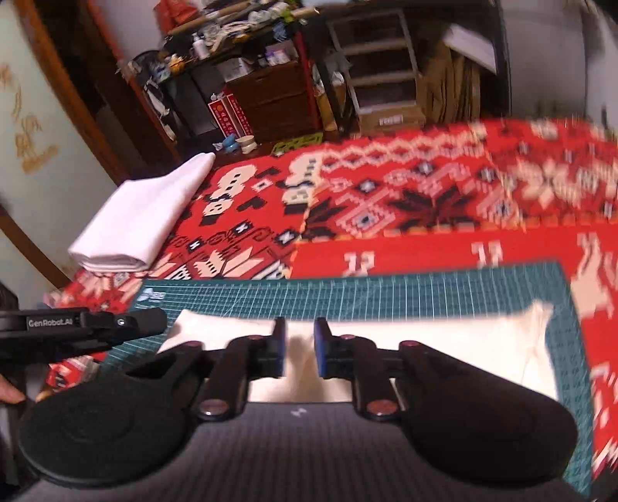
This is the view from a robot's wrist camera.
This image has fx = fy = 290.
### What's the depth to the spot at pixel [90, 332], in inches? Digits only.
6.1

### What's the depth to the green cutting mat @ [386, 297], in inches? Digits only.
8.2

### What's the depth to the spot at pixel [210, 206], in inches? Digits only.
15.9

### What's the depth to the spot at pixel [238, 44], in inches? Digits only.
50.6

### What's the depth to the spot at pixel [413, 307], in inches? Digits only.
7.6

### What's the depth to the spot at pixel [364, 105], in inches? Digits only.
61.4

